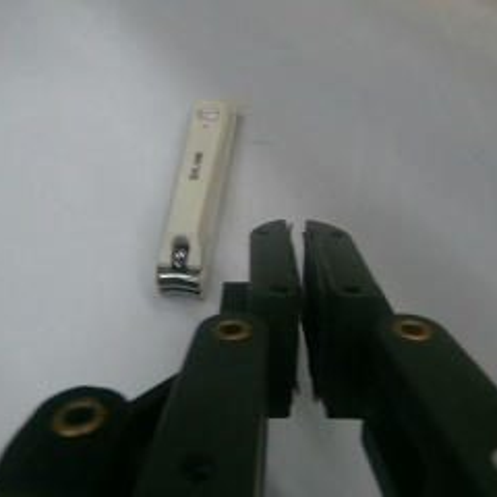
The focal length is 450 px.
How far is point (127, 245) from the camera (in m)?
0.129
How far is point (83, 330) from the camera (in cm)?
11.6
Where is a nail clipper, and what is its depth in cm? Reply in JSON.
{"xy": [199, 193], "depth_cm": 12.9}
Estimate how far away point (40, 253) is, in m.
0.127
